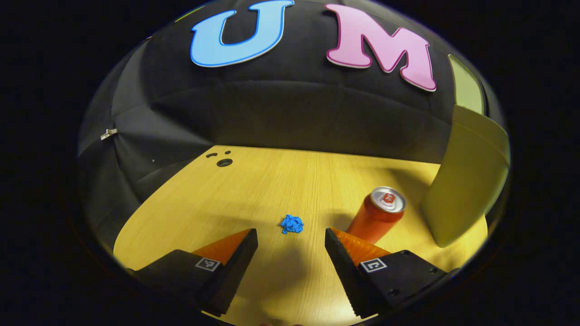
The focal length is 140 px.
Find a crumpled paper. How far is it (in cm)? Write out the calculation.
Pixel: (292, 224)
Edge pixels: (280, 225), (303, 223)
Span in the image = √((303 − 280)² + (225 − 223)²) = 23 px
True span ≈ 3.9 cm
Depth = focal length × true span / span in the image = 140 × 3.9 / 23 = 23.7 cm
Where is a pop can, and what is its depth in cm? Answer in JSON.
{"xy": [376, 215], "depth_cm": 15.2}
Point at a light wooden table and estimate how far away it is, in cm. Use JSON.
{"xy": [253, 190], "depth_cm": 31.3}
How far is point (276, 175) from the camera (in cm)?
36.7
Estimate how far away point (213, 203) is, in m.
0.268
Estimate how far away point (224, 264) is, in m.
0.073
